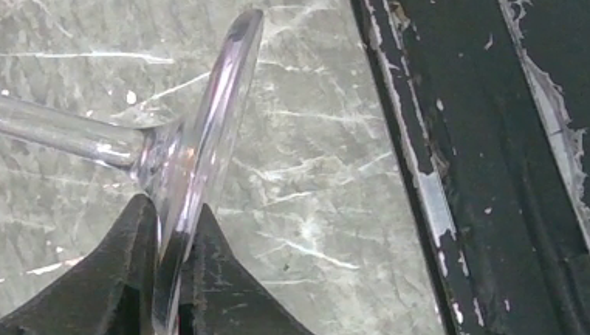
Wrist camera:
direct distance the point at x=392, y=65–the point at x=538, y=208 (cm): 9.4
camera distance difference the point at x=30, y=241 vs the point at x=538, y=208 (cm): 7.2
which farther the point at x=90, y=11 or the point at x=392, y=65: point at x=90, y=11
the point at x=567, y=278 depth estimate (cm): 29.7
depth of the point at x=541, y=287 (cm): 30.0
